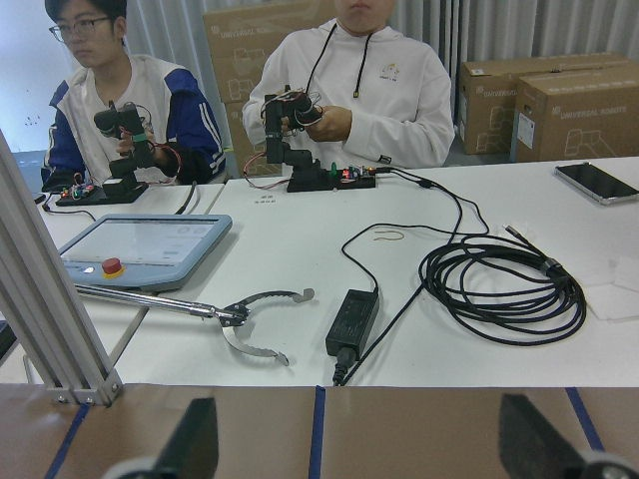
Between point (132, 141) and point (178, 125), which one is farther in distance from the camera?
point (178, 125)

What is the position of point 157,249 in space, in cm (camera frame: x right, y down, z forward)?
(-28.8, 1.8, 81.5)

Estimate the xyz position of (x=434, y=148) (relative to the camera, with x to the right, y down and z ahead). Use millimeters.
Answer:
(314, -253, 1287)

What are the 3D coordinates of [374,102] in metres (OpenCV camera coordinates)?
(0.145, -0.374, 1.265)

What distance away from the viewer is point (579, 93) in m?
2.244

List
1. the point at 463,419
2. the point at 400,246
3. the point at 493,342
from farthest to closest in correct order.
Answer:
the point at 400,246, the point at 493,342, the point at 463,419

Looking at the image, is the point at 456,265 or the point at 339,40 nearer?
the point at 456,265

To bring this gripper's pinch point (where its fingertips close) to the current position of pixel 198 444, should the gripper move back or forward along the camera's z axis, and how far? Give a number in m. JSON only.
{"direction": "back", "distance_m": 0.037}

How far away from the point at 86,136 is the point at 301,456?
4.259 feet

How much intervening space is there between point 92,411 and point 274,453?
0.648 ft

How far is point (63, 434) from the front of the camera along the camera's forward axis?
450mm

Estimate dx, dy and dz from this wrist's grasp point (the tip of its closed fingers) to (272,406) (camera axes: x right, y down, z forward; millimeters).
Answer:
(-60, 106, 294)

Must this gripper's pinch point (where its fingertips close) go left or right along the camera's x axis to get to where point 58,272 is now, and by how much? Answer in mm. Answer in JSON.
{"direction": "left", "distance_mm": 244}

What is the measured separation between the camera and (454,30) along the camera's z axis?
2.893m

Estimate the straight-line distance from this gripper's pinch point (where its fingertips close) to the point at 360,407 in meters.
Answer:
0.301

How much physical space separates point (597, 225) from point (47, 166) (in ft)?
4.990

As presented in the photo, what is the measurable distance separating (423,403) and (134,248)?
596 millimetres

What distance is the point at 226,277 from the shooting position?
778 millimetres

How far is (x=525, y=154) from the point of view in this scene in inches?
100.69

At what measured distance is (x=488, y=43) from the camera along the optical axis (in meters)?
2.934

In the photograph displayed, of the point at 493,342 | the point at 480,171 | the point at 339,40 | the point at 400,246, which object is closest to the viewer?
the point at 493,342

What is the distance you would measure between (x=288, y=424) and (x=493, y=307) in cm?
34.1

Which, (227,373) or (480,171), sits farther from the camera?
(480,171)

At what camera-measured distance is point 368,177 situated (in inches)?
40.47

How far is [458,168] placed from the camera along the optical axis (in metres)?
1.045

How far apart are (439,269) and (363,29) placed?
0.826 metres

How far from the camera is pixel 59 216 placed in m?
1.045
